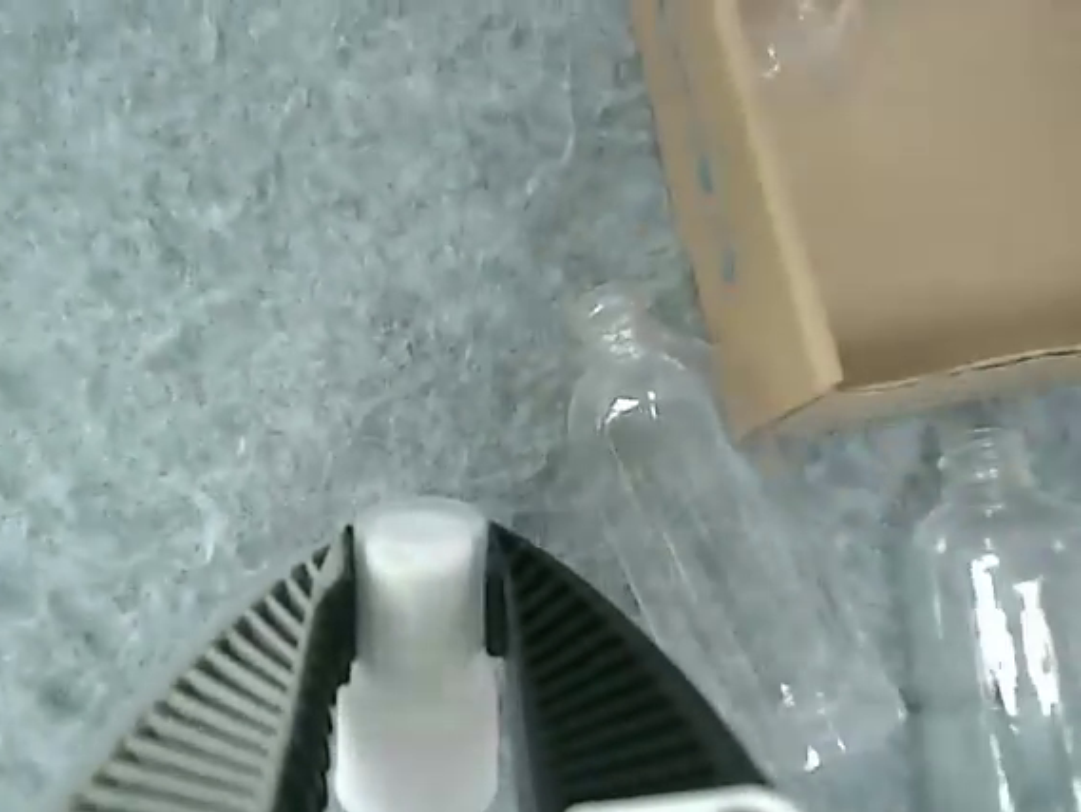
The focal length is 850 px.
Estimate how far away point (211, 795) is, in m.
0.083
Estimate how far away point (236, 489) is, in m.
0.220
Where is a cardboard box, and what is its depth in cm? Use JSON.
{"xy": [876, 208], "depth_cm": 23.8}
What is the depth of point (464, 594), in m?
0.129
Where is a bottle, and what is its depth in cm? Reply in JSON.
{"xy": [732, 607], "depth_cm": 21.0}
